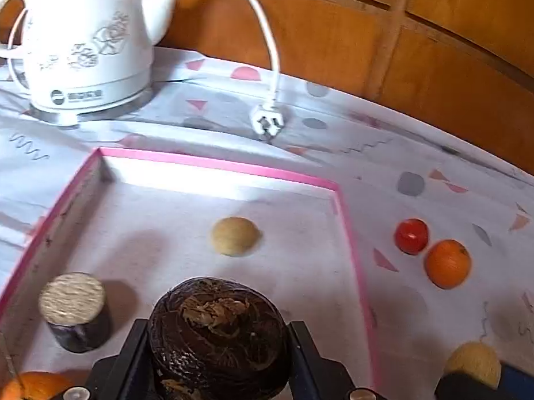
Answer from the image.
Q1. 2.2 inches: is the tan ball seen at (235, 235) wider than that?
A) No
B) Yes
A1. A)

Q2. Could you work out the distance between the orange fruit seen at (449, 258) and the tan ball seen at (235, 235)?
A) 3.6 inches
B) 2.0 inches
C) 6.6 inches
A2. C)

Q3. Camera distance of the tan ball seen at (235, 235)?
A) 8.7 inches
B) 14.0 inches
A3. A)

